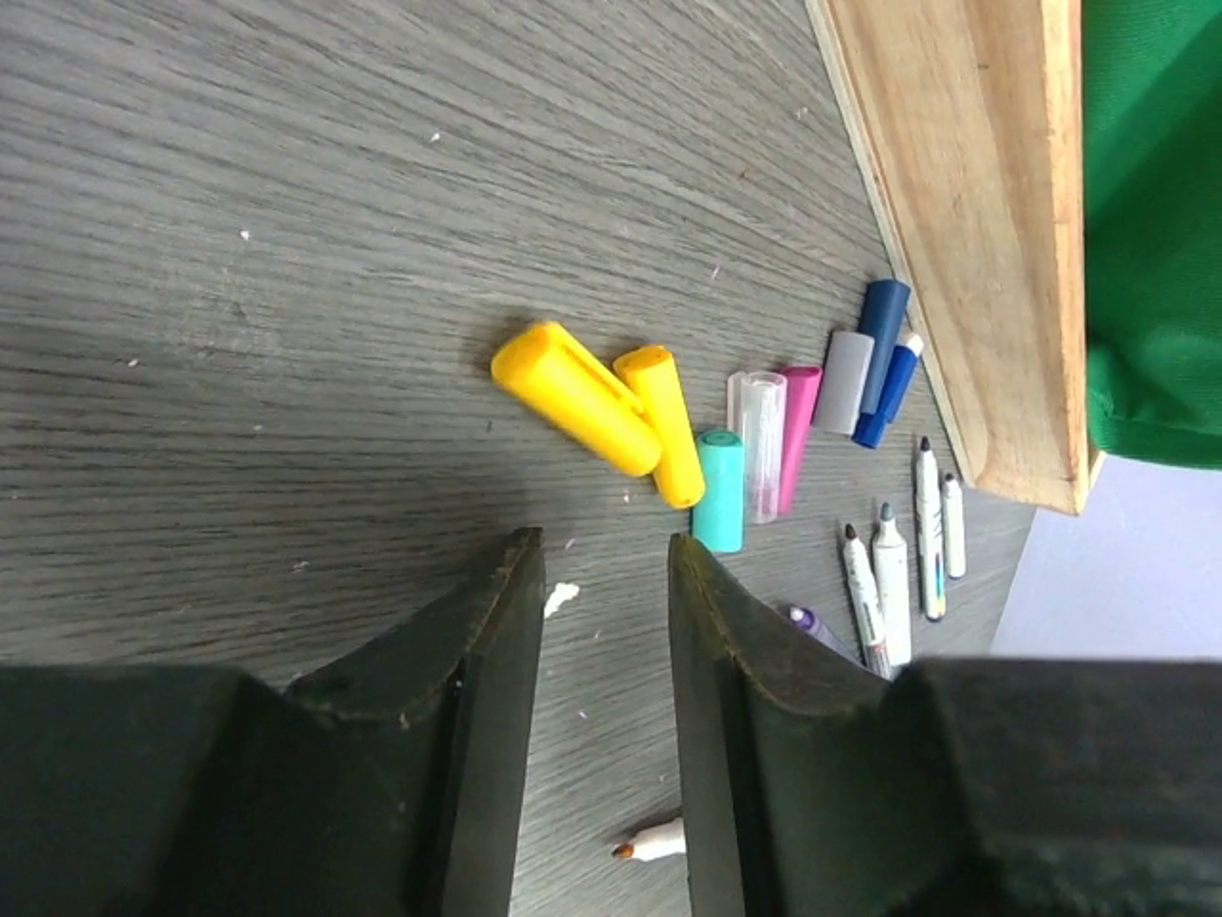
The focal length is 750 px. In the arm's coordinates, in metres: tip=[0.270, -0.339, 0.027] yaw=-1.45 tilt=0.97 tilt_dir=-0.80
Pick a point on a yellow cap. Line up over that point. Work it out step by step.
Yellow cap: at (545, 367)
Going straight down, the gripper lands at: (556, 529)
Offset right in the picture ≈ -0.015 m
Offset up in the picture ≈ 0.039 m
Picture right, in the arm's axes = (cos(yaw), sin(yaw)) = (cos(-1.45), sin(-1.45)) = (0.121, -0.993)
Picture up, in the arm's axes = (-sin(yaw), cos(yaw)) = (0.993, 0.121)
Move = offset right · picture right + offset up · picture up = -0.015 · (0.121, -0.993) + 0.039 · (0.993, 0.121) = (0.037, 0.020) m
Goal = tip + move = (0.270, -0.339) + (0.037, 0.020) = (0.307, -0.319) m
Distance to move = √(0.037² + 0.020²) = 0.042 m
Lined up before moving (within 0.02 m)? 0.042 ≥ 0.02, so no
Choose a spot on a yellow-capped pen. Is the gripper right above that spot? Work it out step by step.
Yellow-capped pen: at (646, 371)
Going straight down, the gripper lands at: (556, 529)
Offset right in the picture ≈ 0.014 m
Offset up in the picture ≈ 0.033 m
Picture right, in the arm's axes = (cos(yaw), sin(yaw)) = (cos(-1.45), sin(-1.45)) = (0.121, -0.993)
Picture up, in the arm's axes = (-sin(yaw), cos(yaw)) = (0.993, 0.121)
Move = offset right · picture right + offset up · picture up = 0.014 · (0.121, -0.993) + 0.033 · (0.993, 0.121) = (0.034, -0.010) m
Goal = tip + move = (0.270, -0.339) + (0.034, -0.010) = (0.304, -0.349) m
Distance to move = √(0.034² + (-0.010)²) = 0.035 m
Lined up (within 0.02 m)? 0.035 ≥ 0.02, so no
